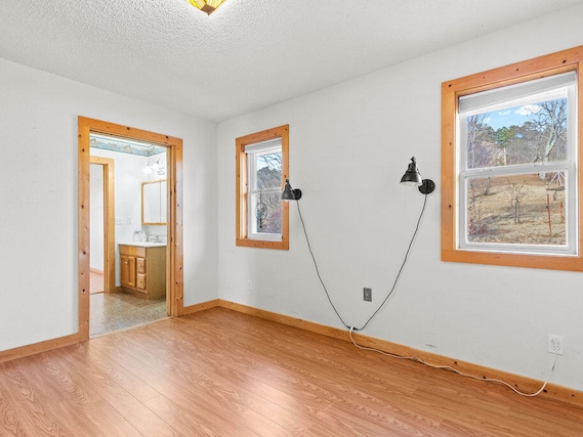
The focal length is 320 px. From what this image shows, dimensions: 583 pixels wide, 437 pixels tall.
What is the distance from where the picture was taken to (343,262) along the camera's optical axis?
3113 millimetres

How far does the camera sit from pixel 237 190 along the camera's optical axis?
13.4 feet

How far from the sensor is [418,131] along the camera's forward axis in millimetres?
2674

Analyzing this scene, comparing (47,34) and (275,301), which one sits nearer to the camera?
(47,34)

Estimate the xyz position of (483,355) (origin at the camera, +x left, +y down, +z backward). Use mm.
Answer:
(-1394, 1001, -2386)

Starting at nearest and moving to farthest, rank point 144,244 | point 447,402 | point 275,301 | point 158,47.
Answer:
point 447,402, point 158,47, point 275,301, point 144,244

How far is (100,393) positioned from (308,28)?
9.40 ft

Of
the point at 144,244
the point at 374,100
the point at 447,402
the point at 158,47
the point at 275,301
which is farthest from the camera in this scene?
the point at 144,244

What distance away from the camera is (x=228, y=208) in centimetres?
420

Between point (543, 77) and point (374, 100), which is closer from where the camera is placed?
point (543, 77)

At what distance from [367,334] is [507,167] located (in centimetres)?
177

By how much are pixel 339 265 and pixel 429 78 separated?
1.79 metres

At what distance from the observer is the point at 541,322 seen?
7.18ft

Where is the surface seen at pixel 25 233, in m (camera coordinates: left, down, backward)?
(2.29, 0.13, -2.67)

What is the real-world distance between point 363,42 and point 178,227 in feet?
9.13

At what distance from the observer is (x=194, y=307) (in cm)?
400

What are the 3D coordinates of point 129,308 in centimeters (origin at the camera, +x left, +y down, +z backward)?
(214, 119, -415)

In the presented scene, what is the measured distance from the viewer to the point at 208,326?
11.3ft

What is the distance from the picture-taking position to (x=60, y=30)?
7.21 feet

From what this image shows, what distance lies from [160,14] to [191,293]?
3.00 m

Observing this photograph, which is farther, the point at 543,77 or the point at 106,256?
the point at 106,256

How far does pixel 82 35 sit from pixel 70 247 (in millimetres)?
1828

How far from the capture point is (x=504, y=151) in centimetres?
242
